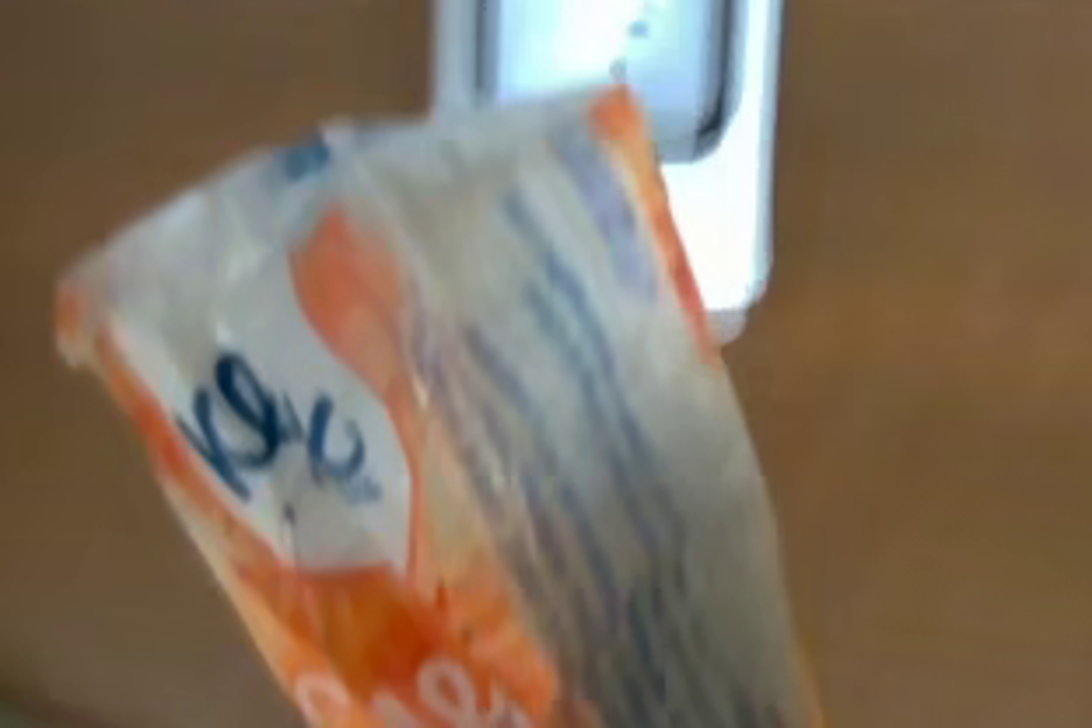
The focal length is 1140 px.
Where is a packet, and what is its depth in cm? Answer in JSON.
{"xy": [390, 334], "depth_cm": 7.6}
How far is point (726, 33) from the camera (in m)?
0.29
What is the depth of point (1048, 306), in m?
0.34
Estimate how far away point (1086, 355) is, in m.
0.34
